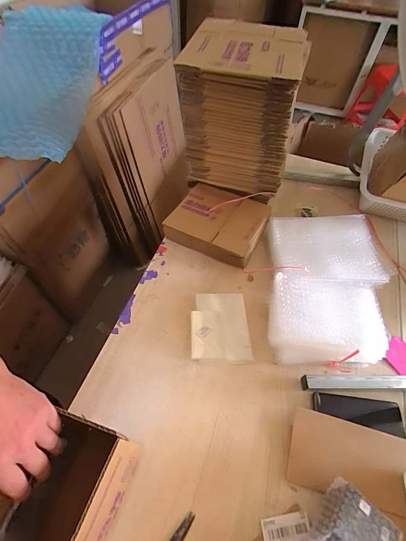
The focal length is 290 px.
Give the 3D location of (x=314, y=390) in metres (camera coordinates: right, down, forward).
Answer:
(0.214, 0.231, 0.565)

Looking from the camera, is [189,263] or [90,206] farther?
[90,206]

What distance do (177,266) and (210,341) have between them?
21.7cm

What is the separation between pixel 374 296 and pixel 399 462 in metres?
0.292

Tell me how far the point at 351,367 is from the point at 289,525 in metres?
0.297

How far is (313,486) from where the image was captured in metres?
0.486

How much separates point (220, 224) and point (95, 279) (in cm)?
100.0

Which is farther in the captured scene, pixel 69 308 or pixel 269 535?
pixel 69 308

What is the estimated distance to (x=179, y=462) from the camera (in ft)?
1.647

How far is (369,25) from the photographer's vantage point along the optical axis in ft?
6.662

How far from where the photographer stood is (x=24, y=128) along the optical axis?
30.58 inches

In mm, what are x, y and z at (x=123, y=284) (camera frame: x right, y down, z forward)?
(-448, 77, 1646)

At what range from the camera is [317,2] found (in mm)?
2021

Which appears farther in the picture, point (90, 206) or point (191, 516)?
point (90, 206)

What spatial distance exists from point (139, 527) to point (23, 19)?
143.3 centimetres

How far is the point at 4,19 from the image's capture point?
0.980 meters

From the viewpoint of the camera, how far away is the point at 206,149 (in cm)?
75.0

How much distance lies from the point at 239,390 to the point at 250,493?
0.159 meters

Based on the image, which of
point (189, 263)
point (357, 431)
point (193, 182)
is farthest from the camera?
point (193, 182)

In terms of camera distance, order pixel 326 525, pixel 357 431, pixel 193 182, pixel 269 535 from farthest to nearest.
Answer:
1. pixel 193 182
2. pixel 357 431
3. pixel 269 535
4. pixel 326 525

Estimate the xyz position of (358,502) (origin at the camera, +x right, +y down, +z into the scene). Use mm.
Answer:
(228, 340, 430)

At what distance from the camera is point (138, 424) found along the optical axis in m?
0.530

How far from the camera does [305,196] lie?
2.970 ft
